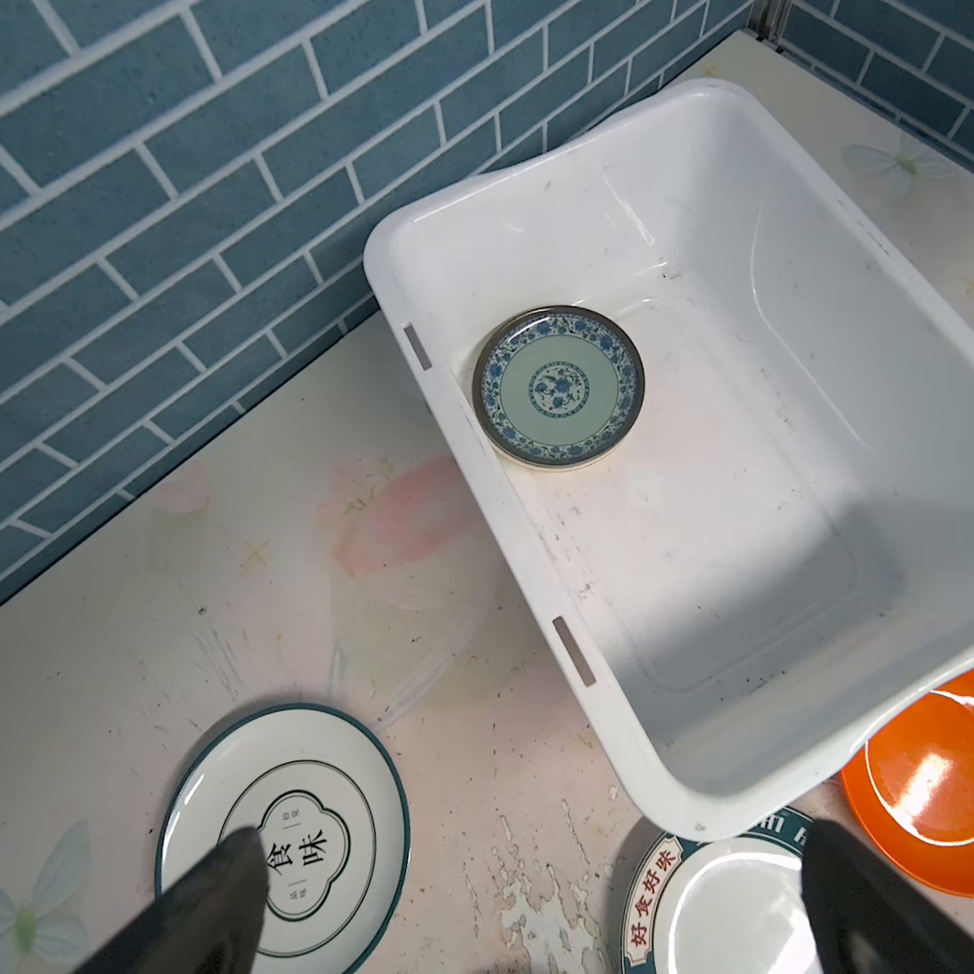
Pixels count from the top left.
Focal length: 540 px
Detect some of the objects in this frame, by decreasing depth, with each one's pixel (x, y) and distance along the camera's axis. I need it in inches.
1. blue floral plate: [554, 386], 19.1 in
2. white plate: [325, 800], 15.9 in
3. white plate: [734, 905], 14.7 in

